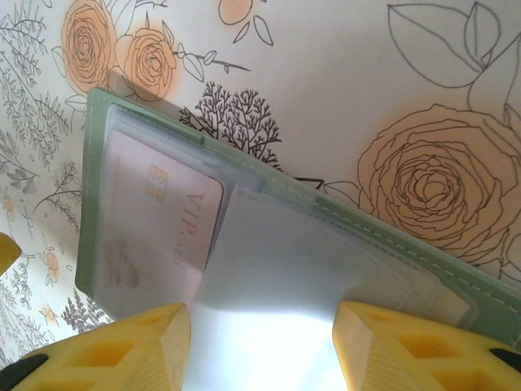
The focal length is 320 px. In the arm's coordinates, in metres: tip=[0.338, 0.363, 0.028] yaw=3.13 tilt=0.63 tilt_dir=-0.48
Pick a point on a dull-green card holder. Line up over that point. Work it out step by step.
Dull-green card holder: pixel (492, 315)
Going straight down, the gripper lands at: (278, 306)
Error right in the picture ≈ 0.054 m
Error up in the picture ≈ 0.011 m (as if seen from straight overhead; perspective puts the point's pixel below the landing spot)
Picture right, in the arm's axes = (cos(yaw), sin(yaw)) = (cos(3.13), sin(3.13)) = (-1.000, 0.012)
Picture up, in the arm's axes = (-sin(yaw), cos(yaw)) = (-0.012, -1.000)
Move = error right × picture right + error up × picture up = 0.054 × (-1.000, 0.012) + 0.011 × (-0.012, -1.000) = (-0.054, -0.010) m
Goal = tip + move = (0.338, 0.363) + (-0.054, -0.010) = (0.284, 0.353) m
Length of the move = √((-0.054)² + (-0.010)²) = 0.055 m
Lined up already (within 0.02 m)? 0.055 ≥ 0.02, so no
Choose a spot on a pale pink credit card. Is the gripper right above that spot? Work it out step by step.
Pale pink credit card: pixel (159, 205)
Going straight down, the gripper lands at: (278, 306)
Error right in the picture ≈ -0.045 m
Error up in the picture ≈ 0.028 m
Picture right, in the arm's axes = (cos(yaw), sin(yaw)) = (cos(3.13), sin(3.13)) = (-1.000, 0.012)
Picture up, in the arm's axes = (-sin(yaw), cos(yaw)) = (-0.012, -1.000)
Move = error right × picture right + error up × picture up = -0.045 × (-1.000, 0.012) + 0.028 × (-0.012, -1.000) = (0.045, -0.029) m
Goal = tip + move = (0.338, 0.363) + (0.045, -0.029) = (0.383, 0.334) m
Length of the move = √(0.045² + (-0.029)²) = 0.054 m
Lined up (within 0.02 m)? 0.054 ≥ 0.02, so no
